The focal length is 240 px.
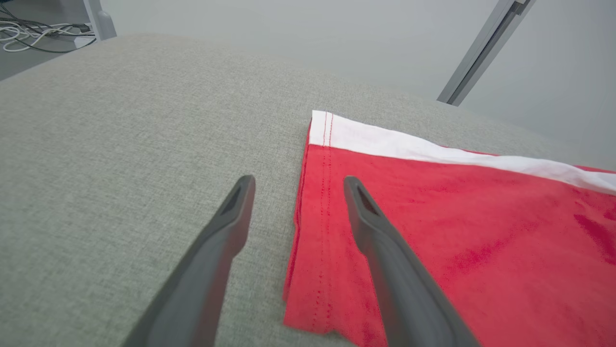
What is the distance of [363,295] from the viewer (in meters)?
0.125

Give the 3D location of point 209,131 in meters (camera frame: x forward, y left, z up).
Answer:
(0.195, 0.082, 0.027)

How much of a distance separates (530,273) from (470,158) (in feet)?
0.318

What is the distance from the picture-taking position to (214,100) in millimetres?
230

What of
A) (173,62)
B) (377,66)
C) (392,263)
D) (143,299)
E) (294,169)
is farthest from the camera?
(377,66)

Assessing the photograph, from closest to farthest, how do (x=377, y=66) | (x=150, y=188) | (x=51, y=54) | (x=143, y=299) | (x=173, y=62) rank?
(x=143, y=299), (x=150, y=188), (x=173, y=62), (x=377, y=66), (x=51, y=54)

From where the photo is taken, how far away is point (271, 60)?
32.6 cm

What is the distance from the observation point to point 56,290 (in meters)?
0.104

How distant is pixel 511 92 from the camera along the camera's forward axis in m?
0.576

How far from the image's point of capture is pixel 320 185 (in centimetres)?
16.8

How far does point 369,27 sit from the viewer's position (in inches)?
21.27

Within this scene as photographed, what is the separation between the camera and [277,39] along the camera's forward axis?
60.4 centimetres

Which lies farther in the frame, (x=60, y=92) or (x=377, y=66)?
(x=377, y=66)

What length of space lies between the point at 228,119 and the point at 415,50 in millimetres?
524

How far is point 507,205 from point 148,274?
242 millimetres

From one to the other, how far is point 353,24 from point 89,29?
1229 mm

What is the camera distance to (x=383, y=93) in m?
0.320

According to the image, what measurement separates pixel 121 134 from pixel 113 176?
0.145ft

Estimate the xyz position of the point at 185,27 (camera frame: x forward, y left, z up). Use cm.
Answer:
(63.4, 33.8, 37.4)

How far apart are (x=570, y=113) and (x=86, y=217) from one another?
915 millimetres

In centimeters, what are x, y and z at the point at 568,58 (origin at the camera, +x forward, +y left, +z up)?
(49.5, -57.8, 23.7)

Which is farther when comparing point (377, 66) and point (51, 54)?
point (51, 54)

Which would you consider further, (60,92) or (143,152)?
(60,92)
